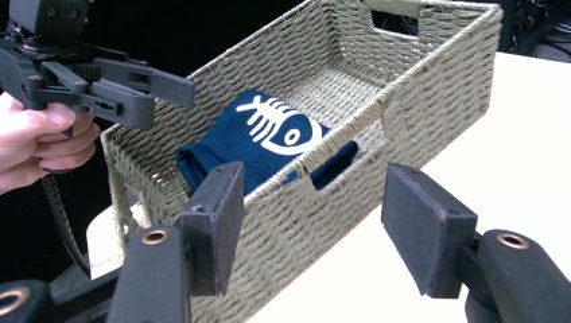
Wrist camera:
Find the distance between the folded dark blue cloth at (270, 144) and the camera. Around 34.7cm
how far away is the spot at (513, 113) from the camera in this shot Around 32.3cm
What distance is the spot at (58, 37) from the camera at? Around 23.6cm
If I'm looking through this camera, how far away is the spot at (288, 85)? Around 48.4cm
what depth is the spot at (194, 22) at Around 86.1cm
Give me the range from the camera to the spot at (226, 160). Around 35.9cm
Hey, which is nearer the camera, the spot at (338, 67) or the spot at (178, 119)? The spot at (178, 119)
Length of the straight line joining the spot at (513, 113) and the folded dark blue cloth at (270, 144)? Around 27.5cm
